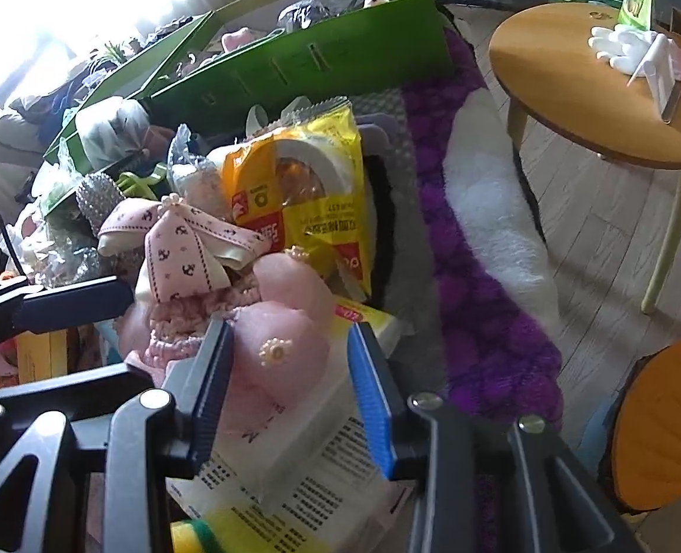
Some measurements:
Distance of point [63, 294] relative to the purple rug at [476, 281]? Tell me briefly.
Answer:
It's about 182 mm.
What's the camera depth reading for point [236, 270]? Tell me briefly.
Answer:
Looks like 137 mm.
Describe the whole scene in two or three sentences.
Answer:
A messy heap of plastic-wrapped items, a yellow package and a pink frilly object with a patterned bow sits in front of a gripper, with a green box behind it. A purple and white fuzzy cloth lies to the right of the heap. Beyond it are a wood-look floor, a round wooden table with a white glove on it, and part of a round orange-topped seat or stool.
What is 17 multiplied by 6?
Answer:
17 multiplied by 6 is 102.
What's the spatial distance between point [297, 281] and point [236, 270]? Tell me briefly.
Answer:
About 25 mm.
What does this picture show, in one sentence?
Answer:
A gripper's dark jaws with blue pads reach toward a cluttered pile of packages and a pink item with a bow, with a round wooden table nearby.
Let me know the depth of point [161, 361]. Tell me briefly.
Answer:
I'd say 113 mm.
